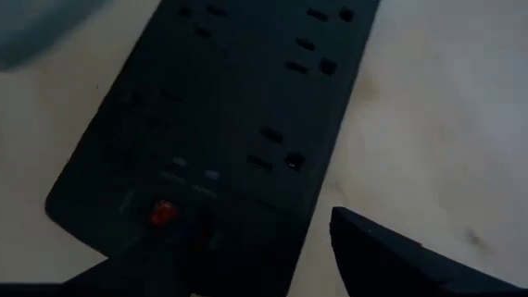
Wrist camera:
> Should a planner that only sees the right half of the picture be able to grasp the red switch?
no
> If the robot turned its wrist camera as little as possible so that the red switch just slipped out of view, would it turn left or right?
right
